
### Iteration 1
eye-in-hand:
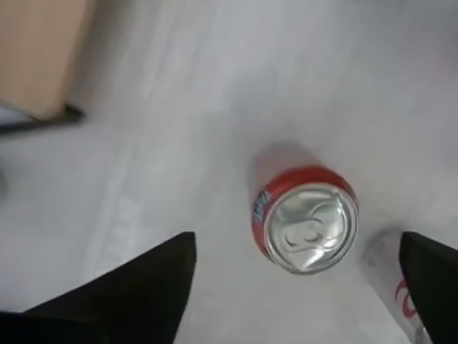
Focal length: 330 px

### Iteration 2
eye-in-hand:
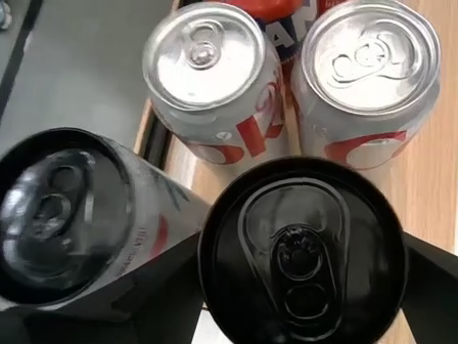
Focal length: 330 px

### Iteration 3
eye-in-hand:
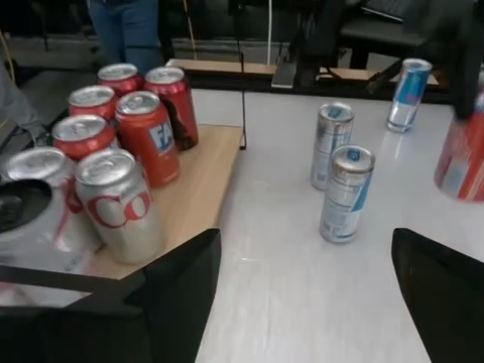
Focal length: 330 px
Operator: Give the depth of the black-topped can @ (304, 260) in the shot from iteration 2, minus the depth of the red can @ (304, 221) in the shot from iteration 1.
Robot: -80 mm

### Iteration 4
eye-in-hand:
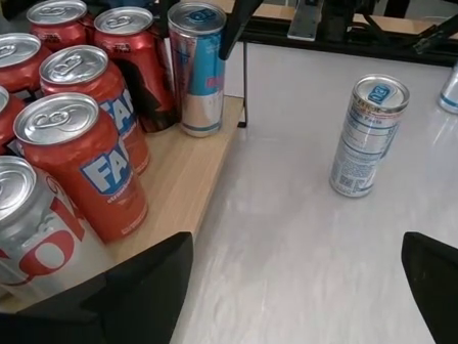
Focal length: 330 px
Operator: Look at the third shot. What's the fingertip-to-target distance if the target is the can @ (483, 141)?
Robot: roughly 255 mm

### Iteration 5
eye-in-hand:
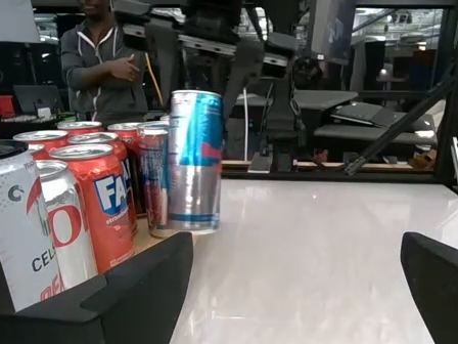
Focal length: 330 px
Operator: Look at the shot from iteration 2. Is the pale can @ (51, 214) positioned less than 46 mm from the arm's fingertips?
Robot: no
